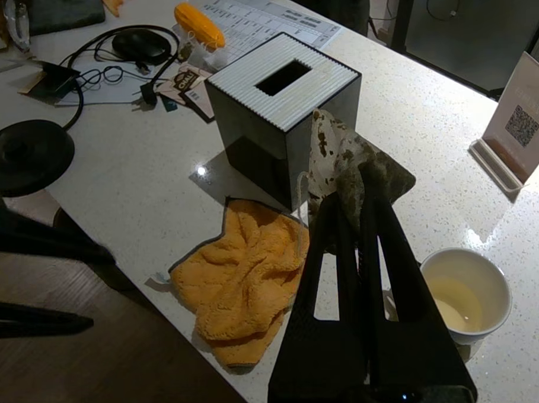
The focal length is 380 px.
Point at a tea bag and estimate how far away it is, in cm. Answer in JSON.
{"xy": [343, 151], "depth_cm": 11.4}
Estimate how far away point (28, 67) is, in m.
0.718
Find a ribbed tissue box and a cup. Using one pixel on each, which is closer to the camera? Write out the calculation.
Ribbed tissue box: at (286, 80), depth ≈ 47.6 cm
Cup: at (467, 284), depth ≈ 41.6 cm
Compare the depths: 41.6 < 47.6
Closer: cup
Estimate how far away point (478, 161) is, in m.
0.583
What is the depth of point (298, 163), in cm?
46.3
